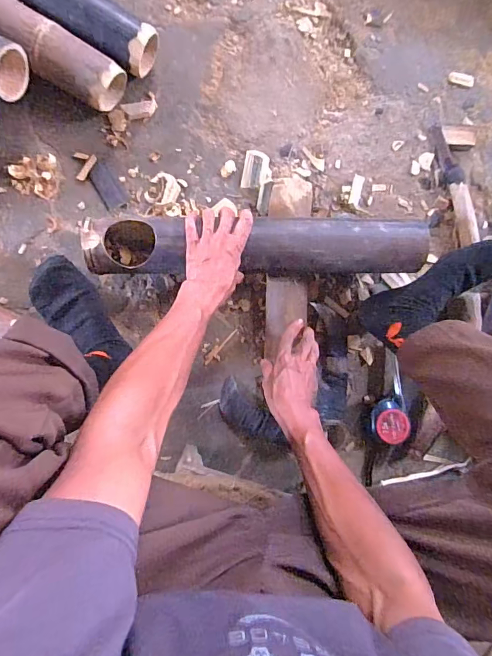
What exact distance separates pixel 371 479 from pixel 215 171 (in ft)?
1.92

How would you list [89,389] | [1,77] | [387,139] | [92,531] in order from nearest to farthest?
[92,531]
[89,389]
[1,77]
[387,139]

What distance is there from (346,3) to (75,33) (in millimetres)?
439

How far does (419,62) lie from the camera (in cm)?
71.1

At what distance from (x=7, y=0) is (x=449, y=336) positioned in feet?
2.44

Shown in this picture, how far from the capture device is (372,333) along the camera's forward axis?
0.71 metres

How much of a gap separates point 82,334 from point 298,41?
0.58m

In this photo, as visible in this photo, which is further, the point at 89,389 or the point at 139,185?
the point at 139,185

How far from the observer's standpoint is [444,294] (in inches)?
24.89

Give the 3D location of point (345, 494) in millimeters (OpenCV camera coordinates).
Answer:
(108, 180, 445)

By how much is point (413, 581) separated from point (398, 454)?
14.80 inches

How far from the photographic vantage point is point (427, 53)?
713 mm

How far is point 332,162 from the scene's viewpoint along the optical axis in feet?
2.28

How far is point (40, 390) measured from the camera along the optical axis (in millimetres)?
342

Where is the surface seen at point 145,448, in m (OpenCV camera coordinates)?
(-0.084, 0.101, 0.347)

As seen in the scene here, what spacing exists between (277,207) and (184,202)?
0.15 meters

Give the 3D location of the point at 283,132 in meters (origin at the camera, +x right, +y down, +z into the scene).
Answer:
(0.062, -0.323, 0.683)

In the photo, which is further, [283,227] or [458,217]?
[458,217]

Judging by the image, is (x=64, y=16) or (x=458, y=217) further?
(x=458, y=217)

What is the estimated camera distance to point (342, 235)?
1.953 ft

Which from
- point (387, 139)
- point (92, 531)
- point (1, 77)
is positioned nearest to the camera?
point (92, 531)

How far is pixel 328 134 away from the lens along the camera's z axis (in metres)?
0.70

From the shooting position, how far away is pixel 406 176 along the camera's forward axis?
0.72 meters
